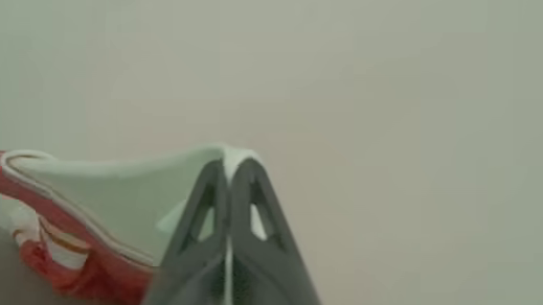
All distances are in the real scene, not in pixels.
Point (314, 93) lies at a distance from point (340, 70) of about 3cm.
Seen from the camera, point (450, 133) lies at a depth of 50cm.
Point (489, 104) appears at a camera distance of 50cm.
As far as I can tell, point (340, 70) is 45cm from the camera.
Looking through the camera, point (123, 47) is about 39cm away.
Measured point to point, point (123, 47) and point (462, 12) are 29cm apart.
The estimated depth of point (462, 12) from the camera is 46cm.
